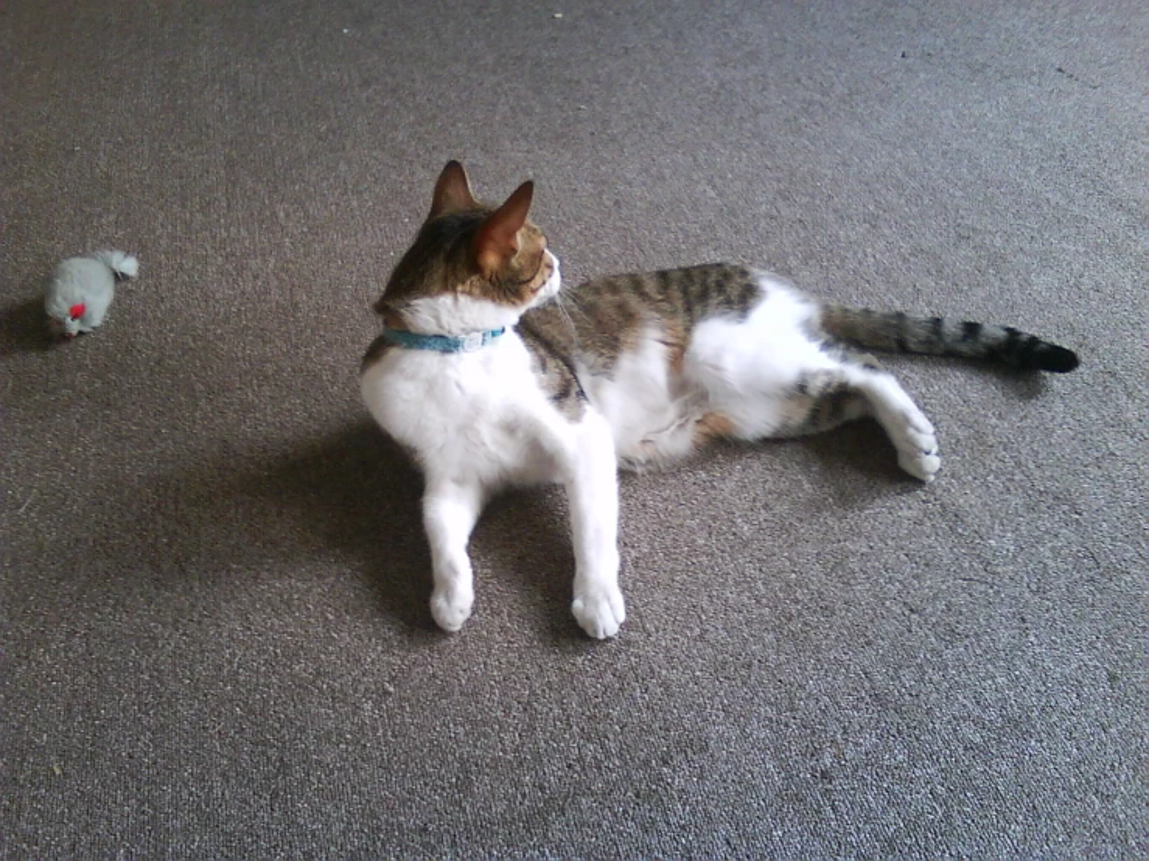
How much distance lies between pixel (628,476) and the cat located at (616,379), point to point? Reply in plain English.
Somewhere around 7.8 cm.
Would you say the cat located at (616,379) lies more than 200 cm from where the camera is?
nope
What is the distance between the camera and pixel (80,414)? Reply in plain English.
The camera is 89.5 cm from pixel (80,414).
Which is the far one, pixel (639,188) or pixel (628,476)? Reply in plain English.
Pixel (639,188), by depth.
